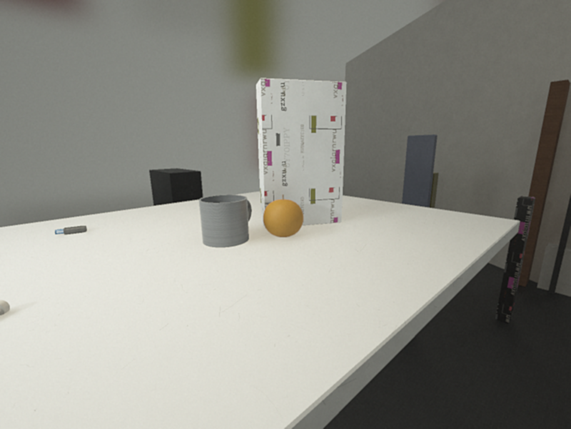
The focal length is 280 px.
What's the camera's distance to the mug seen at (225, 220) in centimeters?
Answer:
48.3
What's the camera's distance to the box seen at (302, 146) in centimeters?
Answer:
58.3
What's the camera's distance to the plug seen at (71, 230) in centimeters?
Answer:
58.2
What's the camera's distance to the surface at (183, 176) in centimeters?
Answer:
225.3
